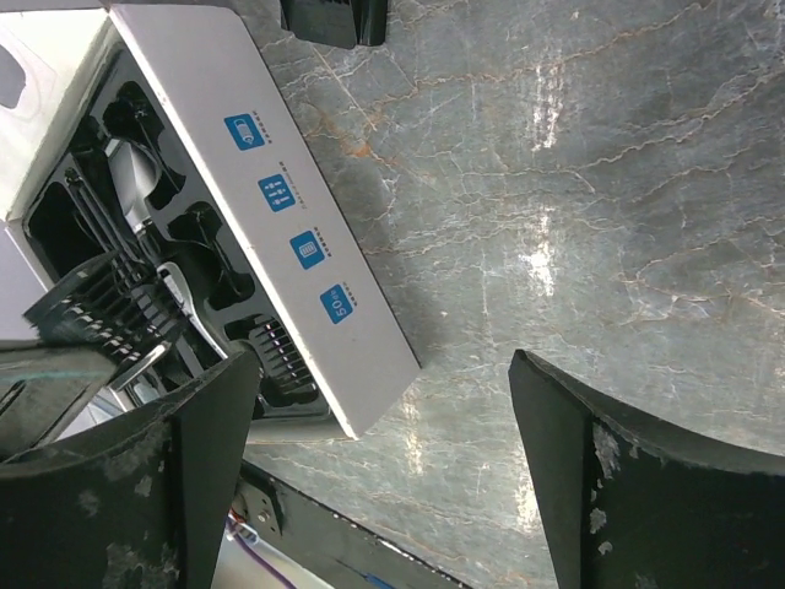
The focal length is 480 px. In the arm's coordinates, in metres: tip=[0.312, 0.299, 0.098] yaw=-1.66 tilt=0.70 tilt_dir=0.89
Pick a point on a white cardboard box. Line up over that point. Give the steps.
White cardboard box: pixel (200, 61)
Going straight down, the gripper lands at: (495, 267)
Offset right in the picture ≈ -0.126 m
Offset up in the picture ≈ 0.080 m
Picture right, in the arm's axes = (cos(yaw), sin(yaw)) = (cos(-1.66), sin(-1.66)) = (-0.089, -0.996)
Picture up, in the arm's axes = (-sin(yaw), cos(yaw)) = (0.996, -0.089)
Move = offset right × picture right + offset up × picture up = -0.126 × (-0.089, -0.996) + 0.080 × (0.996, -0.089) = (0.091, 0.118) m
Goal = tip + move = (0.312, 0.299) + (0.091, 0.118) = (0.403, 0.417) m
Distance to move = √(0.091² + 0.118²) = 0.149 m
Lined up before the move (within 0.02 m)? 0.149 ≥ 0.02, so no
